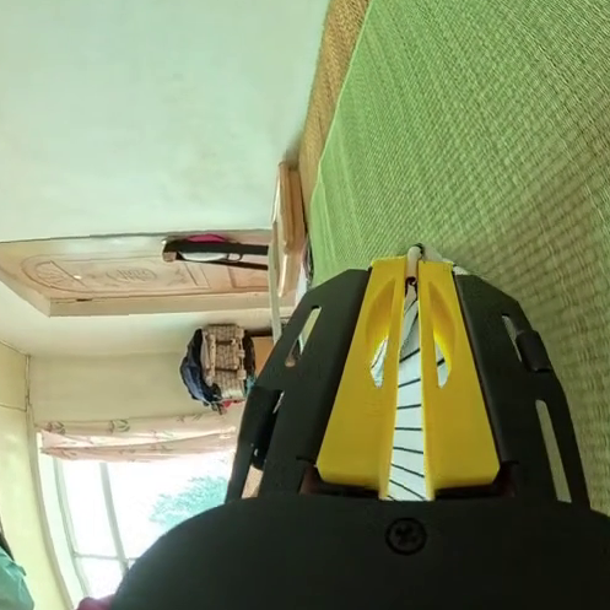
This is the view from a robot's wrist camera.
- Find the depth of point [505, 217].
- 0.21 m
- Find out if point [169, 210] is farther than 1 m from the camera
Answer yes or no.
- yes
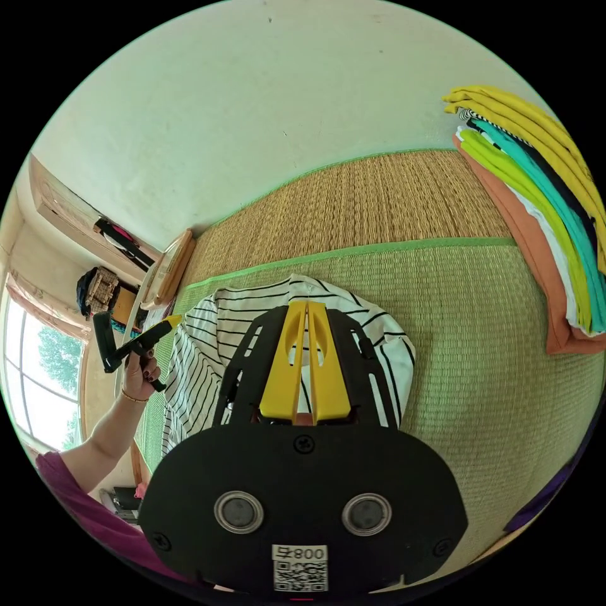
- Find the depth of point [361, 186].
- 0.31 m
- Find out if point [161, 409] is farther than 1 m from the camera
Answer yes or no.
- no
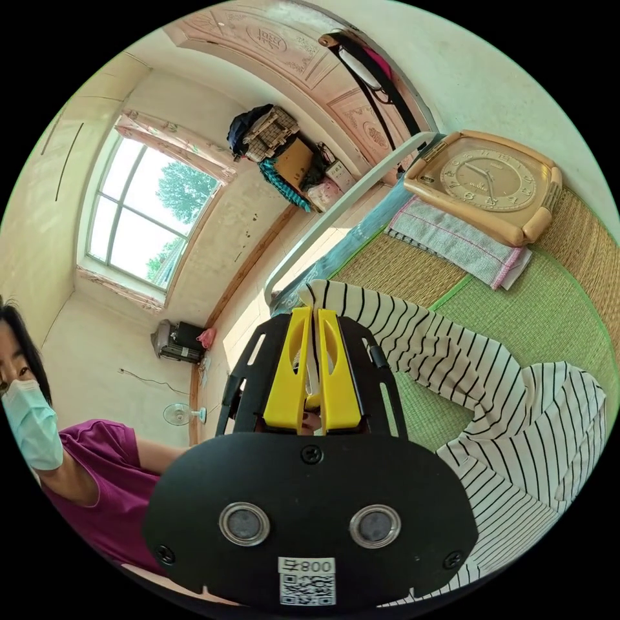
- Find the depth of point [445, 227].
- 0.30 m
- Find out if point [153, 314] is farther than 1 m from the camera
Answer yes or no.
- yes
